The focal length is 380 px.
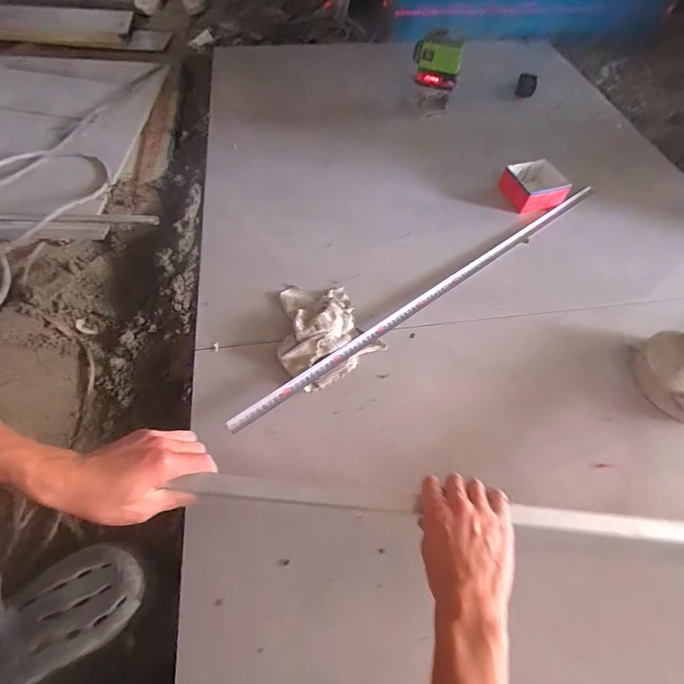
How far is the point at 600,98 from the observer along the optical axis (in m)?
1.19

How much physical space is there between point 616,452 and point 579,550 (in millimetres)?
152

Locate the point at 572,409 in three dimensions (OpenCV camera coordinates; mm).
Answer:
(375, 109, 620)

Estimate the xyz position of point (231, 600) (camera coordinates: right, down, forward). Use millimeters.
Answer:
(-136, 317, 468)

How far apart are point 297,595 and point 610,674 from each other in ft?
1.25

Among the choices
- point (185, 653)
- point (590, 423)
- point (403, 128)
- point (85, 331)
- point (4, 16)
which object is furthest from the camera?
point (4, 16)

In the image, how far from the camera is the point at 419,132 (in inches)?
40.28

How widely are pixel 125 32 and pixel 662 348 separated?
6.418ft

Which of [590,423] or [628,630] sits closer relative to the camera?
[628,630]

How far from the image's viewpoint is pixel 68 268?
2.531 ft

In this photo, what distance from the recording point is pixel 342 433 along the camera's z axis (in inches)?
22.82

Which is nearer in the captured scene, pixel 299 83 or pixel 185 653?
pixel 185 653

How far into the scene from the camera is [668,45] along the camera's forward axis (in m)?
1.46

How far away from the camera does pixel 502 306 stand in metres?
0.72

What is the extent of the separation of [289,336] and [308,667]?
1.431 ft

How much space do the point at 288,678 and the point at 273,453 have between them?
0.823ft

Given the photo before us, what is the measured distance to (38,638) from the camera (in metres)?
0.43

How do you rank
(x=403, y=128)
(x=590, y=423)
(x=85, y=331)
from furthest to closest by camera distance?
(x=403, y=128)
(x=85, y=331)
(x=590, y=423)

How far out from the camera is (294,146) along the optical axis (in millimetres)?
1073

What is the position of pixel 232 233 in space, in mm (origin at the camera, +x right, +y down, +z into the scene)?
(-229, -228, 799)

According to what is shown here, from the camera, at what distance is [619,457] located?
1.845 feet

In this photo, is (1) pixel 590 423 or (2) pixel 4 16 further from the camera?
(2) pixel 4 16

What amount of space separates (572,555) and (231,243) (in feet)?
2.57
